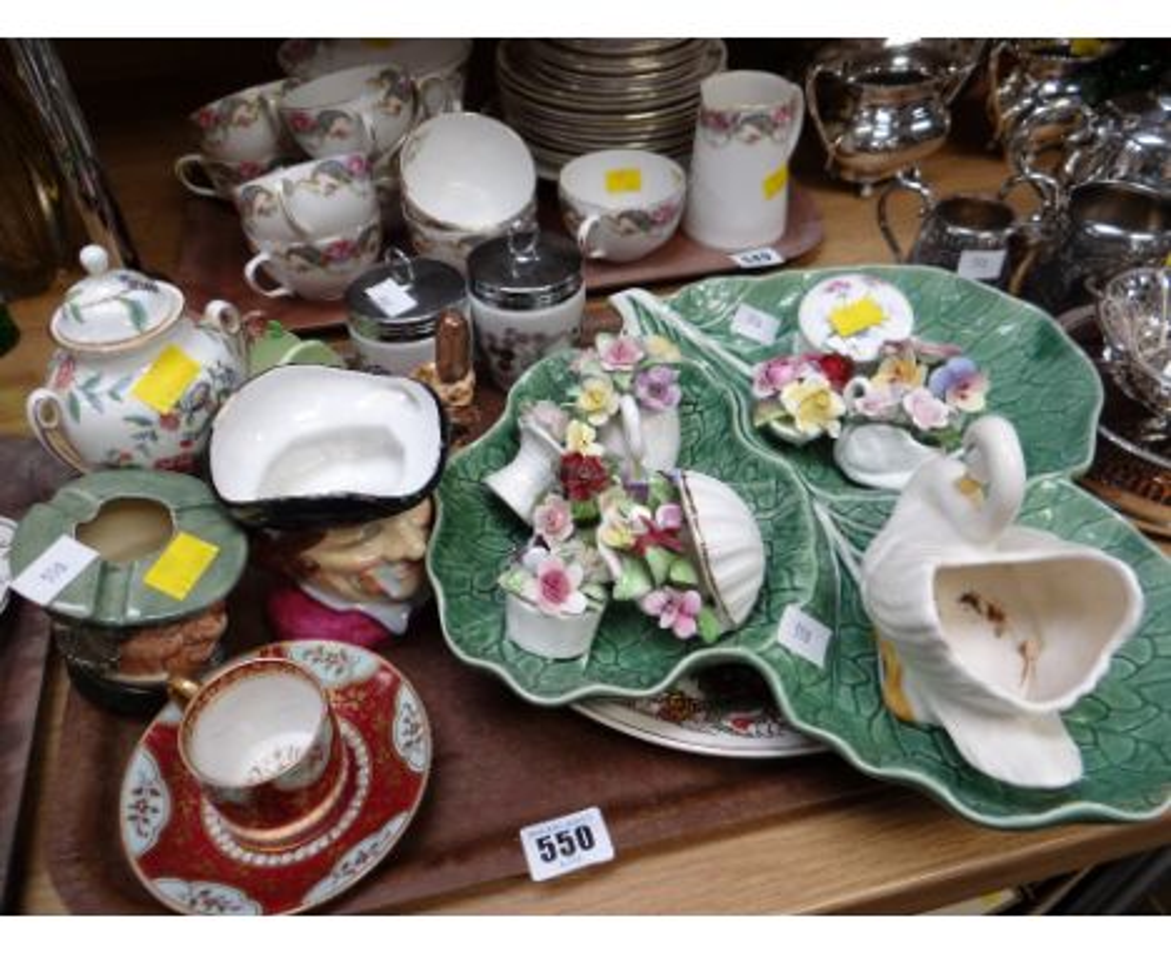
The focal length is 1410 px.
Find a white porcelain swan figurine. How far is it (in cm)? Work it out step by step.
Pixel: (992, 614)
Edge pixels: (947, 459), (1042, 787)
Size in the image = √((1042 − 947)² + (787 − 459)²) = 341 px
Real size ≈ 13.4 cm
Distance = focal length × real size / size in the image = 1410 × 13.4 / 341 = 55.4 cm
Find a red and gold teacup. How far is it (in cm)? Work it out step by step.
Pixel: (263, 749)
Edge pixels: (223, 671), (309, 837)
Size in the image = √((309 − 223)² + (837 − 671)²) = 187 px
Real size ≈ 7.4 cm
Distance = focal length × real size / size in the image = 1410 × 7.4 / 187 = 55.8 cm
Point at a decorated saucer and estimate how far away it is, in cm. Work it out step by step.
Pixel: (304, 869)
Edge pixels: (138, 877), (426, 719)
Size in the image = √((426 − 138)² + (877 − 719)²) = 328 px
Real size ≈ 13.2 cm
Distance = focal length × real size / size in the image = 1410 × 13.2 / 328 = 56.7 cm
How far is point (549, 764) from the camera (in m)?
0.599
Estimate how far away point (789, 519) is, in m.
0.635
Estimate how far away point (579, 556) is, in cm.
60.1
